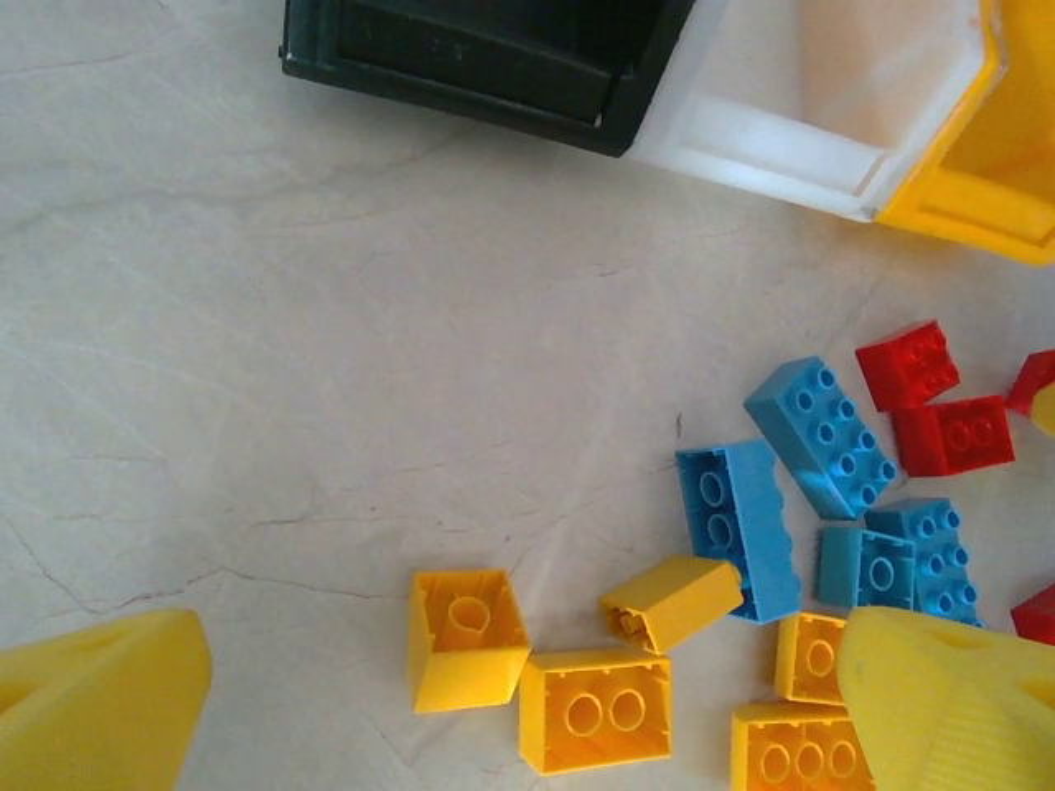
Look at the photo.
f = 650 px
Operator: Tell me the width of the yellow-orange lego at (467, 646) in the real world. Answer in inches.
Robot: about 1.4 inches
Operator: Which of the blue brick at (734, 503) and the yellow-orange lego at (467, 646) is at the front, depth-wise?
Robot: the yellow-orange lego
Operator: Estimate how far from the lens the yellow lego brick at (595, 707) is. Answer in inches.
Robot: about 8.2 inches
